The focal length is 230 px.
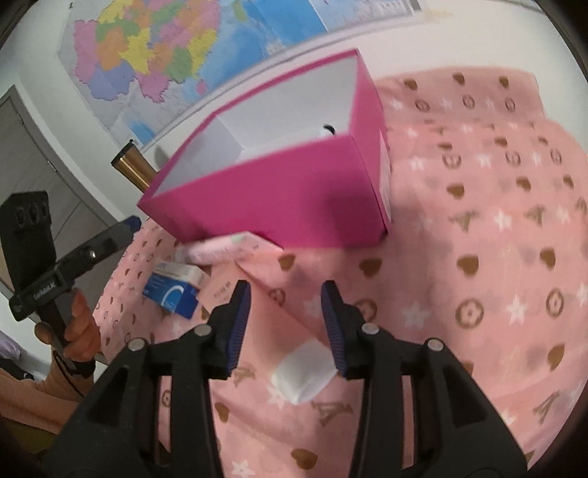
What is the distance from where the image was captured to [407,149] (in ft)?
0.722

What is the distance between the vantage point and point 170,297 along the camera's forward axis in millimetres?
227

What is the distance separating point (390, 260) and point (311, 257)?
7.2cm

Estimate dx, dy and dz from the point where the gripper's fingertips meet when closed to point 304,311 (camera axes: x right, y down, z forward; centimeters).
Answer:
(1.4, 2.8, 4.0)

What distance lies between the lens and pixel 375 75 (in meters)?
0.263

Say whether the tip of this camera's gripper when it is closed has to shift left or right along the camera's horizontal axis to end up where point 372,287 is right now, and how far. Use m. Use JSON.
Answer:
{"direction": "right", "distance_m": 0.063}

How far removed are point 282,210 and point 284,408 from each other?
0.485 feet

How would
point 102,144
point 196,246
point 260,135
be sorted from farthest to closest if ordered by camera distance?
point 102,144
point 260,135
point 196,246

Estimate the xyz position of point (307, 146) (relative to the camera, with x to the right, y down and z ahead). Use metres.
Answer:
(0.012, -0.045, 0.115)

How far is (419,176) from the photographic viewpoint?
0.621 ft

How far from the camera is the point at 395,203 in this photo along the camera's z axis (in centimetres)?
18.8

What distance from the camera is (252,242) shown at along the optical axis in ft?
0.660

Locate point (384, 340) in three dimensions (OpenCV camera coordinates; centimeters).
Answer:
(3.5, 3.9, 6.8)

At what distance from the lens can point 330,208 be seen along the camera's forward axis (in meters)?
0.153

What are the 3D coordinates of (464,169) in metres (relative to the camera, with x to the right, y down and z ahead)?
(0.175, -0.059, 0.163)

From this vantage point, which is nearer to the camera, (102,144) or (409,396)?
(409,396)

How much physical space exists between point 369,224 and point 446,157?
0.416ft

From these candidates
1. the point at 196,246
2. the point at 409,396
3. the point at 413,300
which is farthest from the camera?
the point at 196,246

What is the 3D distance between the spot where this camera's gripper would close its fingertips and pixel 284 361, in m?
0.044

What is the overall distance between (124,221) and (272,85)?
11.33 inches

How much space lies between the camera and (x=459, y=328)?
10.0 cm

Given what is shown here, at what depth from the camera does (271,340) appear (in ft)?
0.454

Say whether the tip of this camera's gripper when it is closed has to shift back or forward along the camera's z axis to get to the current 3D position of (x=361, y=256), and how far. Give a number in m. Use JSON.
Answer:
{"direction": "forward", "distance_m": 0.047}

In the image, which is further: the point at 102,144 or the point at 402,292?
the point at 102,144

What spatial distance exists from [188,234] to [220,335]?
0.758ft

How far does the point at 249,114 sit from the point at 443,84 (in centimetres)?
32.7

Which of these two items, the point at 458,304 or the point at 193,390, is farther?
the point at 458,304
